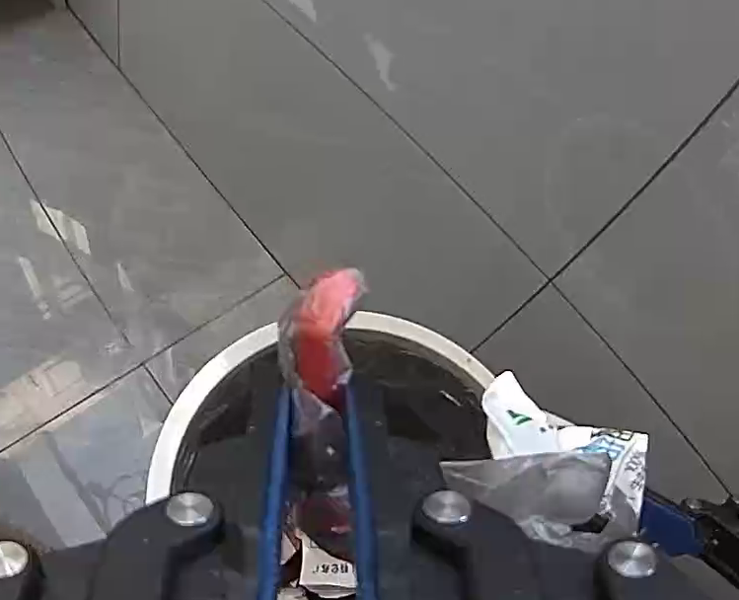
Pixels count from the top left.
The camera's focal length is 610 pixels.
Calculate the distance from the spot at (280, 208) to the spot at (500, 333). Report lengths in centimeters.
28.0
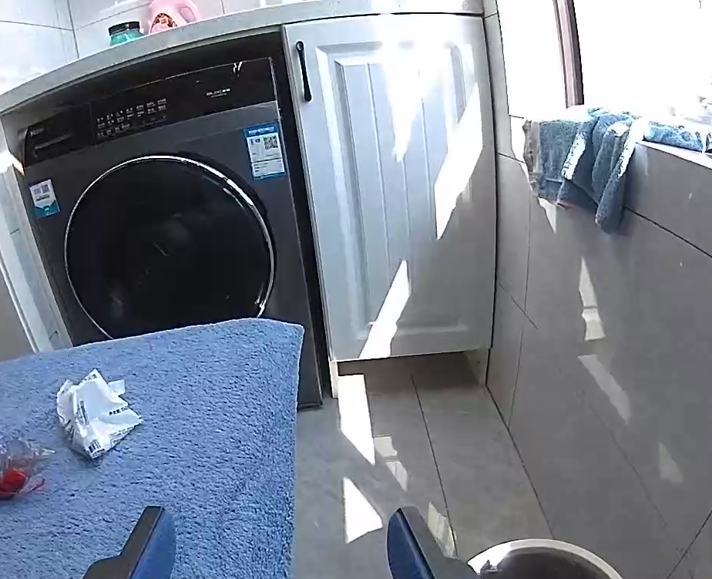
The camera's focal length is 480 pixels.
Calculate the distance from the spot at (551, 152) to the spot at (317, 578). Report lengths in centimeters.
82.2
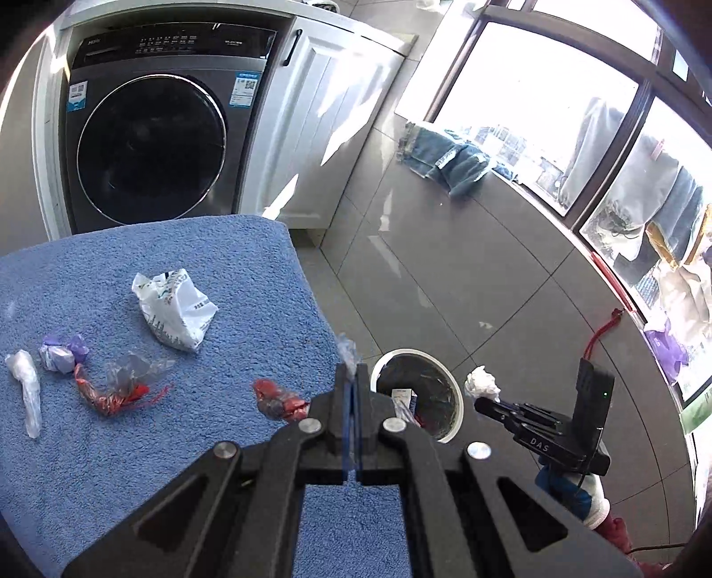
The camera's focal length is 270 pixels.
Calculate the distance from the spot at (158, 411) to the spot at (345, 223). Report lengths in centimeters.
97.9
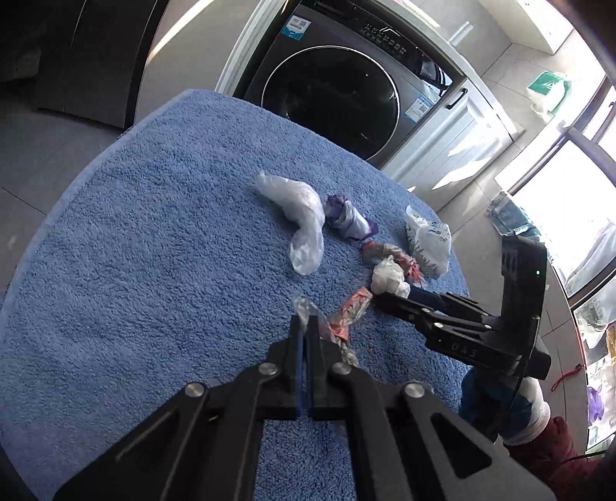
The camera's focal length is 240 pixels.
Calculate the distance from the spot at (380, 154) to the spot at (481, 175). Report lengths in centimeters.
54.0
